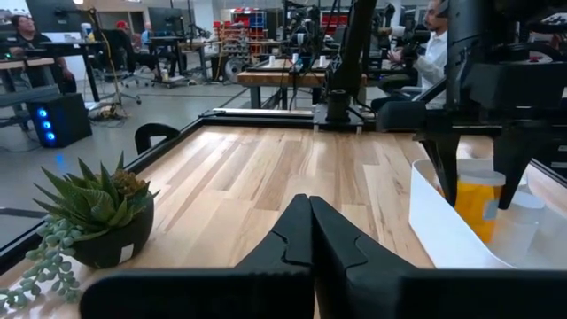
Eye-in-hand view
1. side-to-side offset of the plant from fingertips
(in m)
0.184 m left.
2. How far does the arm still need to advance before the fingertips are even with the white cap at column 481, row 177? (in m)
Roughly 0.154 m.
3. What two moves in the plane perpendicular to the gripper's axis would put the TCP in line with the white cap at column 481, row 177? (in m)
0.176 m right / 0.052 m down.
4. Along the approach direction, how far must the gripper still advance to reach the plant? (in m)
Roughly 0.139 m.
